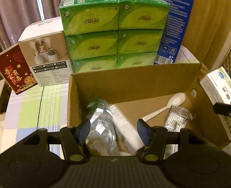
Input: Tell me the distance between the blue milk carton at column 175, row 25 and the white carton at column 125, row 125. Use cm.
Output: 31.6 cm
Input: So is the white product box at column 46, row 56 further from the camera than 20 cm, would you say? Yes or no?
Output: yes
Input: If I'm looking through this camera, how far away is the silver foil pouch at column 99, row 121? Use cm.
Output: 27.2 cm
Input: What's the camera's distance to pixel column 150, row 75? Use cm.
Output: 28.6 cm
Input: Distance of pixel column 27, row 108 from the lens? Use cm.
Output: 33.4 cm
Input: Would the open cardboard box at column 133, row 83 be farther from the viewpoint than the white plastic spoon at column 177, row 99? Yes or no?
Output: no
Input: Let me know the depth of pixel column 10, row 54. Use cm.
Output: 25.0 cm
